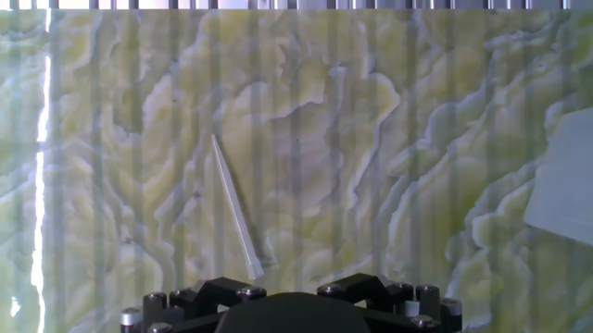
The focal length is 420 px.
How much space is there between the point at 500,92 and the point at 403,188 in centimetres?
13.9

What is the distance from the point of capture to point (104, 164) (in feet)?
1.379

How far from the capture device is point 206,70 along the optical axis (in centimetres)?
42.3

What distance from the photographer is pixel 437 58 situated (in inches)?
16.79

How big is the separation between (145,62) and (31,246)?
21.6 cm

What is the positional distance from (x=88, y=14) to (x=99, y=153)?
0.457 ft

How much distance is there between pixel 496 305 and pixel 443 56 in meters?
0.259

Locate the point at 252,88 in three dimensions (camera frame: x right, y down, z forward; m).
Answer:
(-0.047, -0.075, 0.423)

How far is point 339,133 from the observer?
16.73 inches

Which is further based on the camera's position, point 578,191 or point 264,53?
point 264,53

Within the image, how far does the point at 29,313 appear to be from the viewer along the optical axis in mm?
418

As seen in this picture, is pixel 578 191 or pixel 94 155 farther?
pixel 94 155

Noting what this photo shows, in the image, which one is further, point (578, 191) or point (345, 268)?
point (345, 268)

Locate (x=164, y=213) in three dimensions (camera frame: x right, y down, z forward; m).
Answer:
(-0.136, 0.051, 0.422)

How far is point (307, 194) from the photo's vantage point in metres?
0.425

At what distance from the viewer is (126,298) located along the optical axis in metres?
0.421

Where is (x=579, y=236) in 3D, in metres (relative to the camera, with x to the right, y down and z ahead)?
(0.226, 0.059, 0.338)

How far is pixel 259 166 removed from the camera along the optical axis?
16.68 inches

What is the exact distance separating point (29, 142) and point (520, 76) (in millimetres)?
498

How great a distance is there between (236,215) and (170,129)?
0.108 metres

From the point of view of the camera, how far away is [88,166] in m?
0.420
